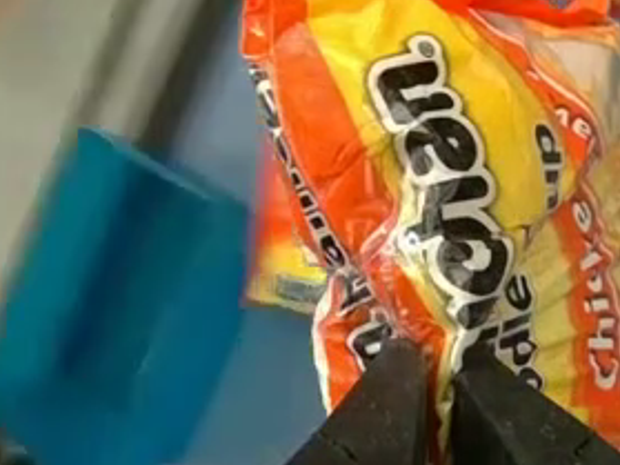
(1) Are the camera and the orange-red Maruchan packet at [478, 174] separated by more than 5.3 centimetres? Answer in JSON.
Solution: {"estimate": true}
